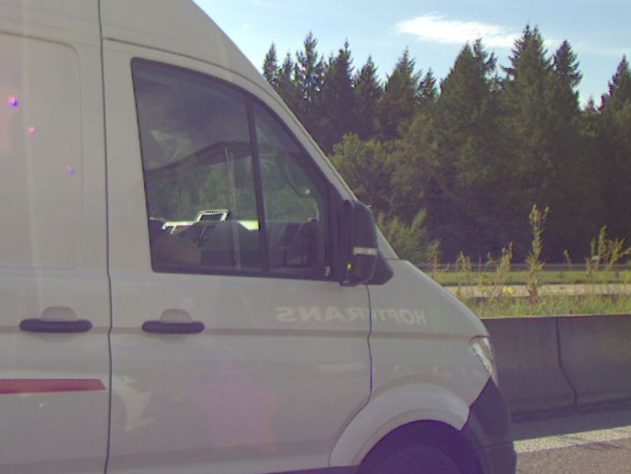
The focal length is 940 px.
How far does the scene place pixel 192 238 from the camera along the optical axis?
130 inches

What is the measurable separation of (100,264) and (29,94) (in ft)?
1.92

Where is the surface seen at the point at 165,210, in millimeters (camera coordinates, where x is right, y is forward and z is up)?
(-530, 3243, 89)

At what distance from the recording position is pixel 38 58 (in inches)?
116

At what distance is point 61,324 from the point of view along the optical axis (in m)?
2.91

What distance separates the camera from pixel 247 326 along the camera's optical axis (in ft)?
11.3

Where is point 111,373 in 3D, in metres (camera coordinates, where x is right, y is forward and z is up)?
(-0.67, 3.00, -0.43)

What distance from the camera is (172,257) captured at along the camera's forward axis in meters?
3.22

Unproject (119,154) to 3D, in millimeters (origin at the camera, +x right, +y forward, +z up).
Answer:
(-677, 3151, 271)

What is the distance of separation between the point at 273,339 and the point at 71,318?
869mm

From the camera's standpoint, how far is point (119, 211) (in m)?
3.19

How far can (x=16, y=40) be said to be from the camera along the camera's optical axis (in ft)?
9.54

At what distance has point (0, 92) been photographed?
118 inches

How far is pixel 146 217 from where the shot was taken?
9.73 ft

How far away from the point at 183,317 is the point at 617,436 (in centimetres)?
584
